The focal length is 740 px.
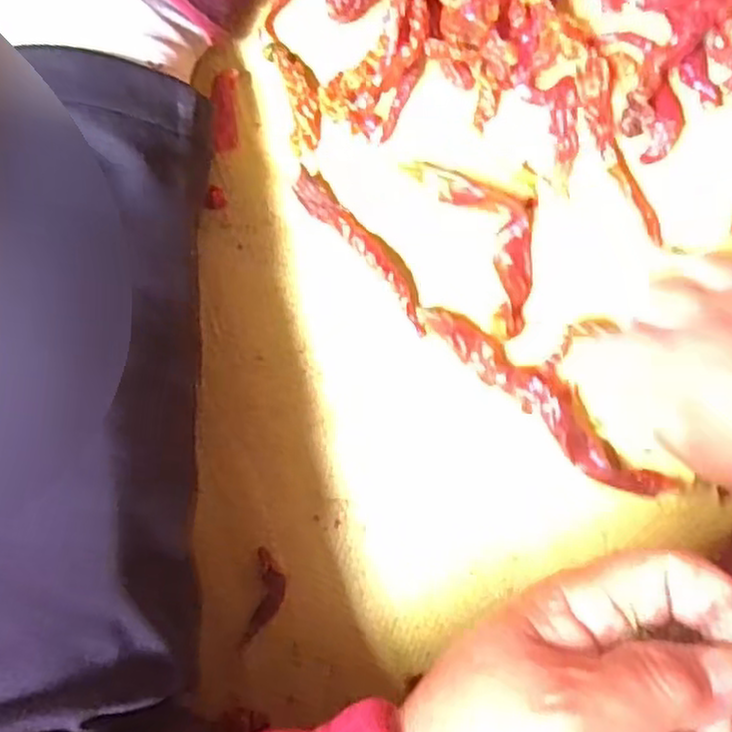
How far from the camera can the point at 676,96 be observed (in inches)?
13.52

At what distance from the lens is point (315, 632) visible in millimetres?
355

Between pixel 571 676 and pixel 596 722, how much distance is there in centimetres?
1.2

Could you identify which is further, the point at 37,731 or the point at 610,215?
the point at 610,215

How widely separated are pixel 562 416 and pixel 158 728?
20.7 cm

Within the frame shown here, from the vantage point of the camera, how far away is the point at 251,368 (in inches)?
13.72

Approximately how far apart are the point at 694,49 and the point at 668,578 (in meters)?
0.235

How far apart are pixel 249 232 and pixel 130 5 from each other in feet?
0.349

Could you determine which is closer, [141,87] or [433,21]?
[141,87]

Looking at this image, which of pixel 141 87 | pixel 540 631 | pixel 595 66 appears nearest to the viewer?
pixel 540 631

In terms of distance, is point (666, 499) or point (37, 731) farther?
point (666, 499)

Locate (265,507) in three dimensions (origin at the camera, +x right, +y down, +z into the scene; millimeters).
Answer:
(-49, 67, 353)

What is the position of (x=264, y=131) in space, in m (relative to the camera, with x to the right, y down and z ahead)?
(-0.048, -0.109, 0.342)

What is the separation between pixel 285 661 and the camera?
35.4 centimetres

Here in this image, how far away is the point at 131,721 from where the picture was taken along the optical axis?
0.243 m

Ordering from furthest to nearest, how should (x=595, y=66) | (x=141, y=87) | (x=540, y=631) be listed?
(x=595, y=66), (x=141, y=87), (x=540, y=631)

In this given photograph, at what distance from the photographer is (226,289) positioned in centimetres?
34.3

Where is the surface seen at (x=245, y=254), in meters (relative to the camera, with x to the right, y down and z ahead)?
(-0.057, -0.052, 0.344)

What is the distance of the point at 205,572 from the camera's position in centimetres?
34.7

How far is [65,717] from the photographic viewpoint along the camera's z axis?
22.6 centimetres

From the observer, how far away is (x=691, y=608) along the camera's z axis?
21.2 centimetres

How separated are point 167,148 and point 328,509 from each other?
180 mm

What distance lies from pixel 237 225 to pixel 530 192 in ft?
0.448
